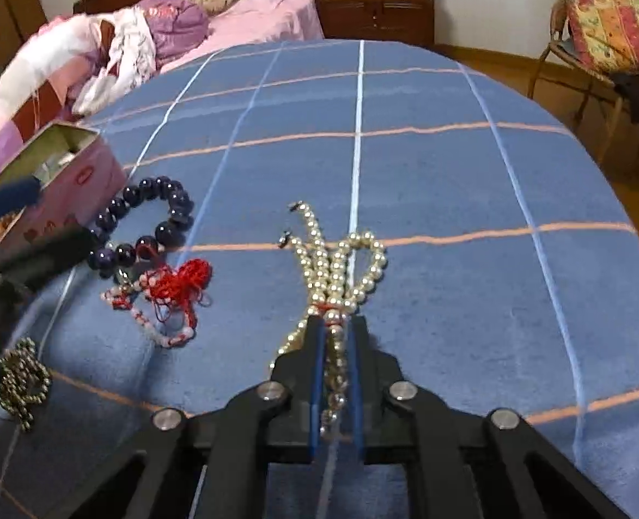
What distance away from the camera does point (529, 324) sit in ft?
0.372

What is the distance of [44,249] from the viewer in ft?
0.285

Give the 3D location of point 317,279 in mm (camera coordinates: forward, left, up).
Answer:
(147, 1, -9)

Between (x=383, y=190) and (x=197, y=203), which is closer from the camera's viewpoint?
(x=383, y=190)

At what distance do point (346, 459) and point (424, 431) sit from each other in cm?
5.4

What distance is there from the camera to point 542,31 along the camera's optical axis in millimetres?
1206

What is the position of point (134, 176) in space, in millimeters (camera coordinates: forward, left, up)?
(232, 148, 65)

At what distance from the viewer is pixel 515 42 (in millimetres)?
1336

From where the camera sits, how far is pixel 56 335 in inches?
6.06

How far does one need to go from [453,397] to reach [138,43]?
1136 mm

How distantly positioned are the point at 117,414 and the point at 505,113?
0.294 m

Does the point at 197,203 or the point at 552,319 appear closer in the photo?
the point at 552,319

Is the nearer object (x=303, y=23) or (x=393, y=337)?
(x=393, y=337)

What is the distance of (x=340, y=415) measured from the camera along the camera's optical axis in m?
0.114

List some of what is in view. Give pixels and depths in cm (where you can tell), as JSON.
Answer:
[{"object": "pearl necklace", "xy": [336, 262]}, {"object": "blue checked desk", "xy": [451, 175], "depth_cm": 17.2}]

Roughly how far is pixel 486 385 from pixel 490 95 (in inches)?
8.33

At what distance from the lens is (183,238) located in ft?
0.596

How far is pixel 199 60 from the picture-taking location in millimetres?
346
